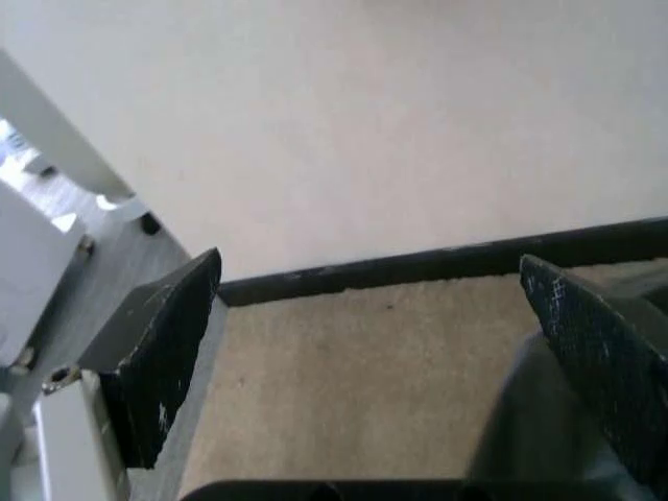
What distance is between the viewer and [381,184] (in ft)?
1.384

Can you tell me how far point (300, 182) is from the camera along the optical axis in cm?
44.6

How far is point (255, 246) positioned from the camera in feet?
1.837

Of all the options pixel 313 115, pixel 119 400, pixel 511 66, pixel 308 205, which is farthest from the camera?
pixel 308 205

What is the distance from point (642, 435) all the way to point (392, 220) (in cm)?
39.6

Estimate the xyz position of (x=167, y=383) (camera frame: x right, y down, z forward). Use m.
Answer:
(-0.039, 0.024, 0.083)

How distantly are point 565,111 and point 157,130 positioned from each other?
46.0 centimetres

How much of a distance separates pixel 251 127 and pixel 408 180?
0.641 ft

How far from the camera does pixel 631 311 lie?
7.8 cm

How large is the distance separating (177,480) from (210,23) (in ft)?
1.701

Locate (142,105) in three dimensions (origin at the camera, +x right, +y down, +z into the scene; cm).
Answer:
(-22.6, -13.3, 41.2)

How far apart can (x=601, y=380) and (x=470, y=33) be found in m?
0.272

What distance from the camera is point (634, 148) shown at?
1.077ft

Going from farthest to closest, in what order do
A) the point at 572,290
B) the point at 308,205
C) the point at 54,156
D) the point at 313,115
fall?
the point at 54,156 → the point at 308,205 → the point at 313,115 → the point at 572,290

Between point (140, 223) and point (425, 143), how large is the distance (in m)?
0.930

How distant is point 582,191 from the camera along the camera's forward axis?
371 mm

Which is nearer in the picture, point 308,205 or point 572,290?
point 572,290

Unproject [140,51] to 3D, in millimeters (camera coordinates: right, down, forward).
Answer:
(-202, -161, 363)

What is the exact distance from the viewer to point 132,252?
96.2 cm

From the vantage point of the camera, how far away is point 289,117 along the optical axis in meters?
0.383

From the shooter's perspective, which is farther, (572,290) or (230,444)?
(230,444)

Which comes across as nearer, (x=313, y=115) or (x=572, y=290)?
(x=572, y=290)

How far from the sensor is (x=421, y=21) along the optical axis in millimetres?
292
